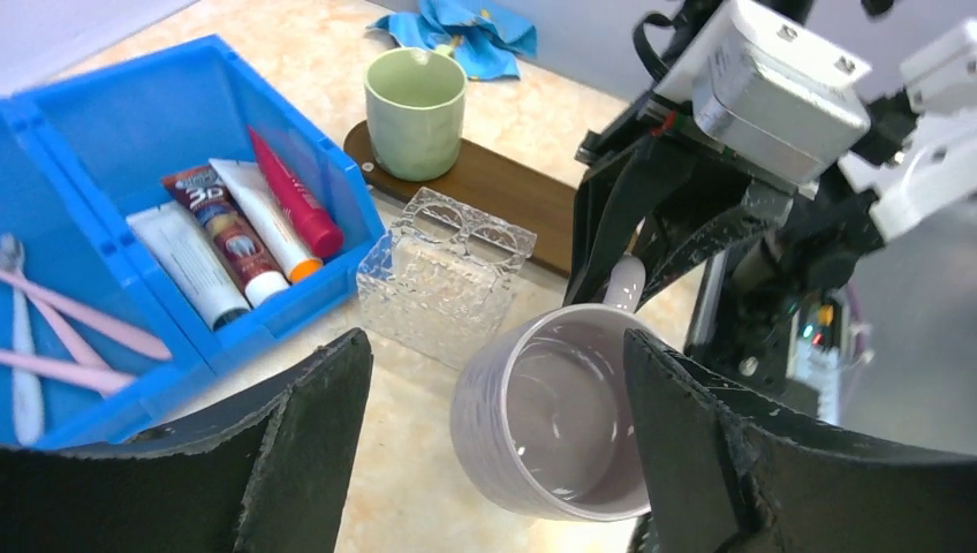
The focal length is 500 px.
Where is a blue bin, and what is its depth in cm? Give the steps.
Position in the image: (134, 121)
Endpoints: (131, 61), (317, 317)
Size in the image = √((317 − 131)² + (317 − 61)²) = 316 px
Actual size ≈ 25.0 cm
Depth = focal length × actual size ÷ size in the image = 500 × 25.0 ÷ 316 = 39.6 cm
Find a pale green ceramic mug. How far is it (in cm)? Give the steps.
Position in the image: (415, 80)
Endpoints: (367, 116), (462, 111)
Size in the image = √((462 − 367)² + (116 − 111)²) = 95 px
Actual size ≈ 8.0 cm
Depth = focal length × actual size ÷ size in the image = 500 × 8.0 ÷ 95 = 42.1 cm
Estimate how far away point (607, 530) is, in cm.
34.5
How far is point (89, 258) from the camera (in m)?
0.402
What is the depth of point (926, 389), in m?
0.444
